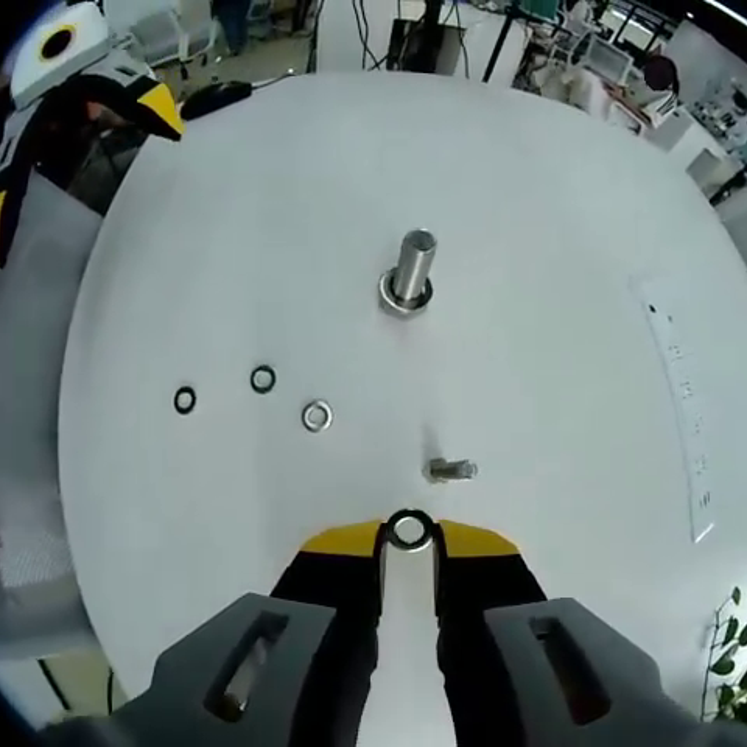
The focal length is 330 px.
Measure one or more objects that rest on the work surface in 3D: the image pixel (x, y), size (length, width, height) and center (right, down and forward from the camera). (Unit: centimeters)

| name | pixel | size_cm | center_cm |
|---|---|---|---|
| small metal bolt | [439, 470] | [1.2, 1.0, 6.0] | [3.8, 5.1, 16.6] |
| large metal bolt | [405, 290] | [3.4, 2.6, 6.5] | [2.0, -5.6, 19.6] |

